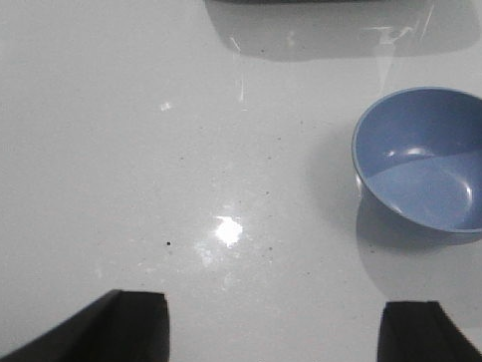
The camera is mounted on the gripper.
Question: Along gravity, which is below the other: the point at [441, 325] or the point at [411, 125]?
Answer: It's the point at [411, 125].

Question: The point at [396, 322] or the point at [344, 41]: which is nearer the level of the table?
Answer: It's the point at [344, 41].

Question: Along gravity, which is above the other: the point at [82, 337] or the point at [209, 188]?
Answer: It's the point at [82, 337].

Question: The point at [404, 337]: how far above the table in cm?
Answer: It's 23.3 cm up.

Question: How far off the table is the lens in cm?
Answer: It's 32.7 cm up.

